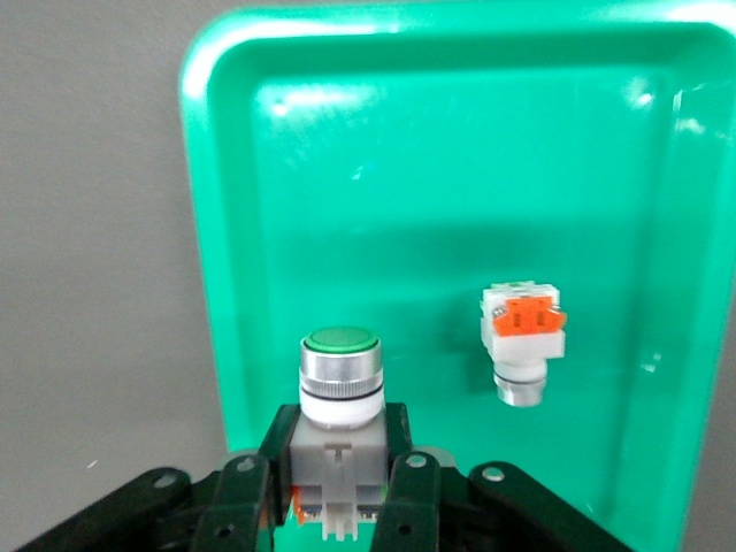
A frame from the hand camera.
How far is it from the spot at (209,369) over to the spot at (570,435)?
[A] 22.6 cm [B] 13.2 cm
[A] 22.6 cm
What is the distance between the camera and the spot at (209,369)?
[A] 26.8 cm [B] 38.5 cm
[A] 26.8 cm
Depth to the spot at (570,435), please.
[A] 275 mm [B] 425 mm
[A] 275 mm
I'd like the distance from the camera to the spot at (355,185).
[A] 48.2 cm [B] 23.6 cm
[B] 23.6 cm
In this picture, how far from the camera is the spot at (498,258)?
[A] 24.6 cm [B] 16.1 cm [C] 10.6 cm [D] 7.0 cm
[A] 24.6 cm
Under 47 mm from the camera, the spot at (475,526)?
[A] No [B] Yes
[A] No
